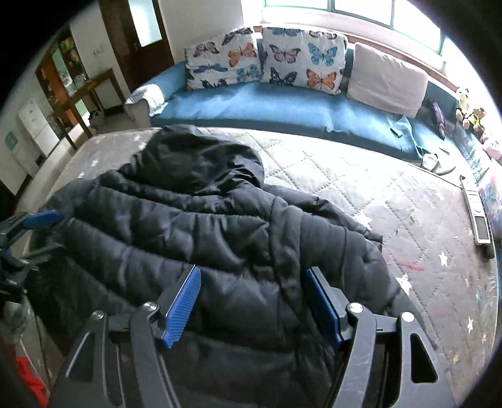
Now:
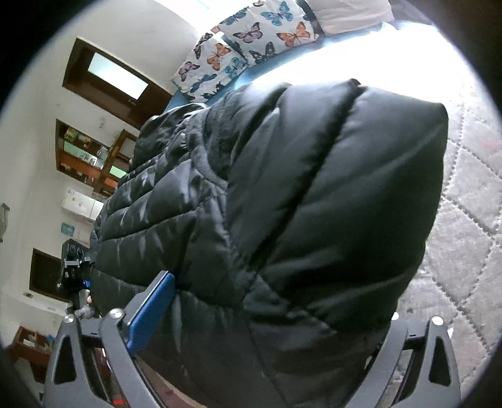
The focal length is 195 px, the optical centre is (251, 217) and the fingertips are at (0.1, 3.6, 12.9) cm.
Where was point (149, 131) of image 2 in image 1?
[182, 147]
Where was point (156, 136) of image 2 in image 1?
[191, 163]
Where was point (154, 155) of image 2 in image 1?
[180, 190]
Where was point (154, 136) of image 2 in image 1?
[187, 161]
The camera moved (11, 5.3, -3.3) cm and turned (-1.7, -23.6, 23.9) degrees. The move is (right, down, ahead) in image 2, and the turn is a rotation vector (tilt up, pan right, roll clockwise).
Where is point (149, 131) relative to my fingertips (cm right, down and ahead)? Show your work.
Match in image 1: (182, 147)
Lens distortion: too large to triangulate
Depth ≈ 21.0 cm
Right of the camera ≈ -13.3 cm
Down from the camera ≈ -11.2 cm
Offset = (right, down, depth) - fingertips = (-13.3, -11.2, 21.0) - (0.1, 3.6, 12.9) = (-13.4, -14.8, 8.1) cm
If I closed now, would that point be between the fingertips? no
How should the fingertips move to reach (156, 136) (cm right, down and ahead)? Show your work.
Match in image 1: (191, 163)
Lens distortion: too large to triangulate
Depth ≈ 20.0 cm
Right of the camera ≈ -11.6 cm
Down from the camera ≈ -9.8 cm
Offset = (right, down, depth) - fingertips = (-11.6, -9.8, 20.0) - (0.1, 3.6, 12.9) = (-11.7, -13.4, 7.1) cm
If I closed now, would that point be between the fingertips? no
